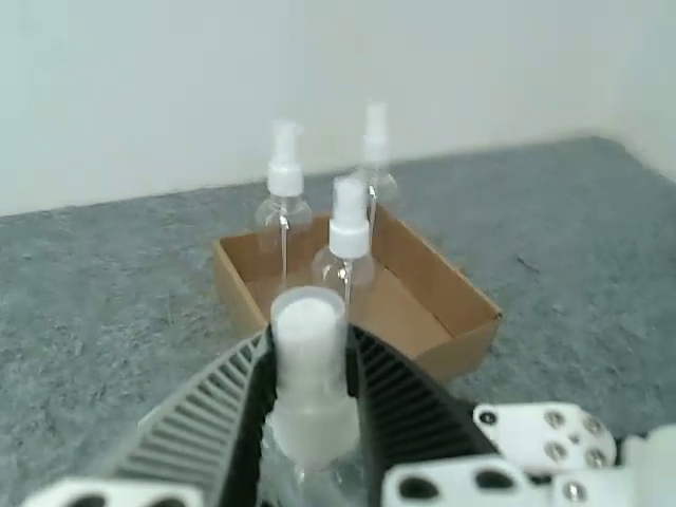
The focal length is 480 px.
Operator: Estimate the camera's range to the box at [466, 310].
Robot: I'd say 34.7 cm.
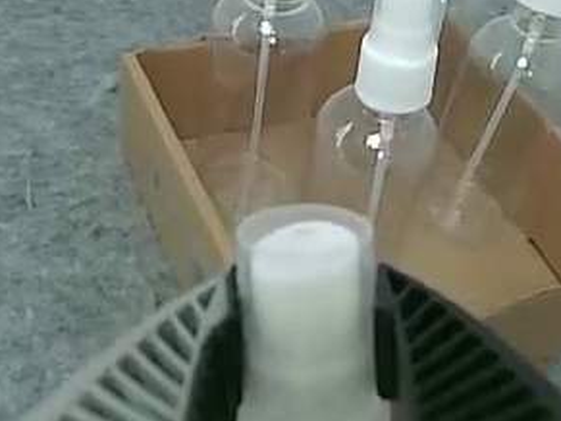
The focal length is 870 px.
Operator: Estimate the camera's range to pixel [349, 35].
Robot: I'd say 37.3 cm.
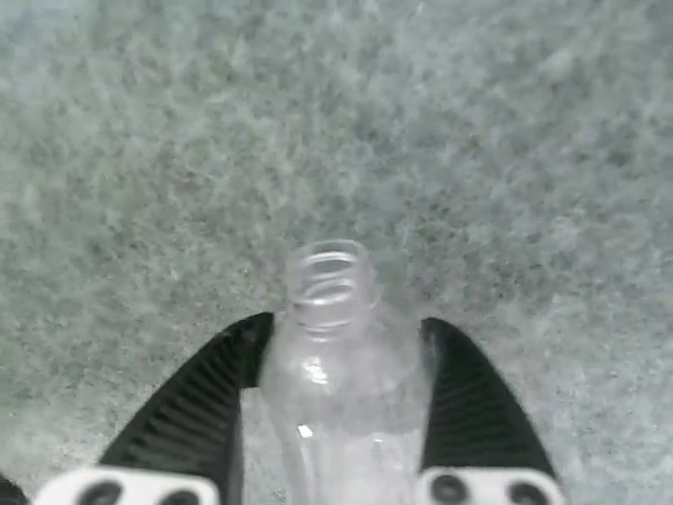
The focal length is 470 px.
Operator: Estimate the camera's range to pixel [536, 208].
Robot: I'd say 11.2 cm.
